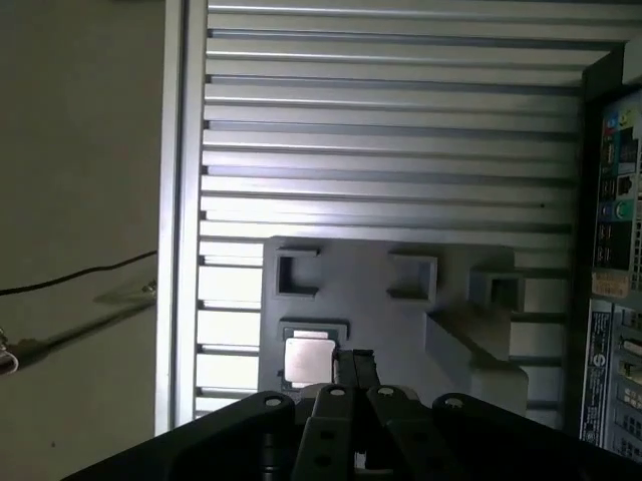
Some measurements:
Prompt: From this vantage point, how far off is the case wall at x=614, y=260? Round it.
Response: 0.30 metres

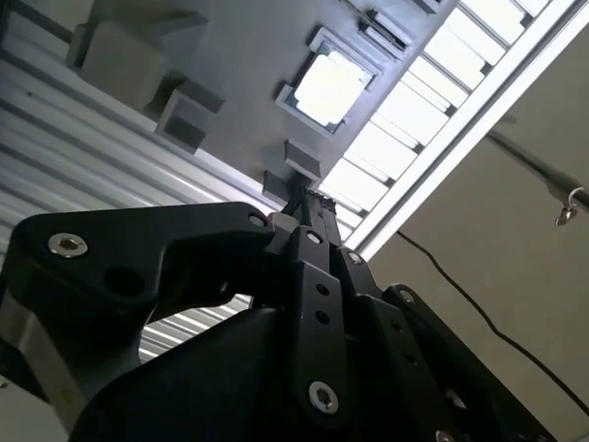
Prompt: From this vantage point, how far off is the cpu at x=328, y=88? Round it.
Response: 0.29 metres

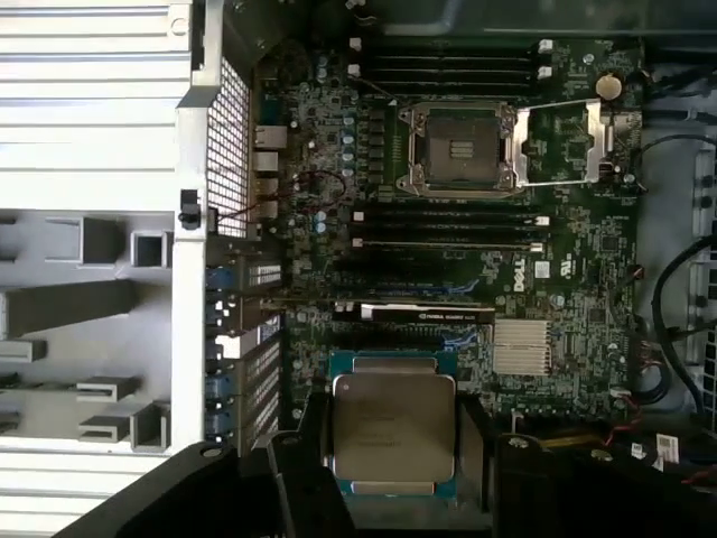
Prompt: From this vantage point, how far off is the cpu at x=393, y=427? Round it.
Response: 0.16 metres

